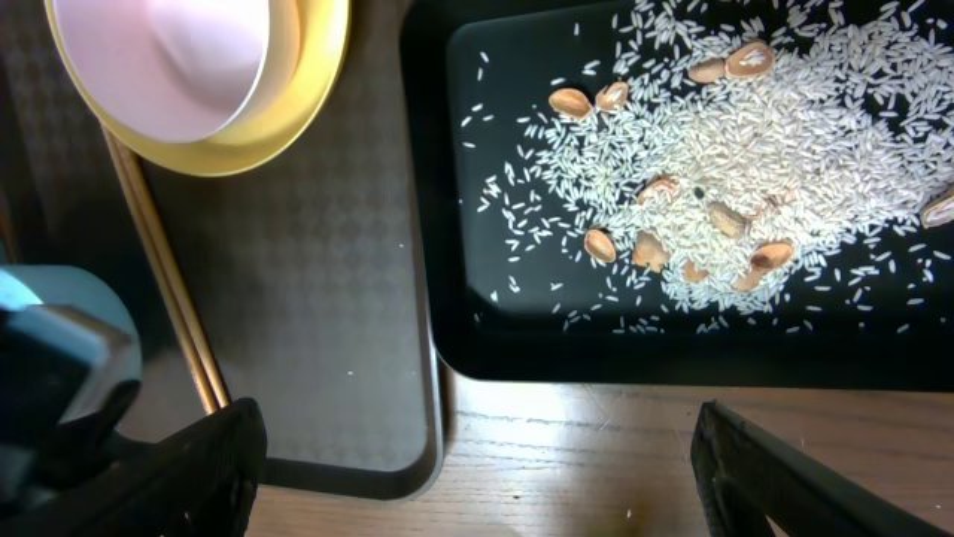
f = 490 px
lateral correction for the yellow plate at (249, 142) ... left
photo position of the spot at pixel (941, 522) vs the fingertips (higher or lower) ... lower
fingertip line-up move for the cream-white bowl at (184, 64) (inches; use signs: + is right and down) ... (-6.6, -2.4)
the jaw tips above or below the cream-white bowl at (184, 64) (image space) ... below
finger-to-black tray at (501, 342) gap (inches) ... 7.2
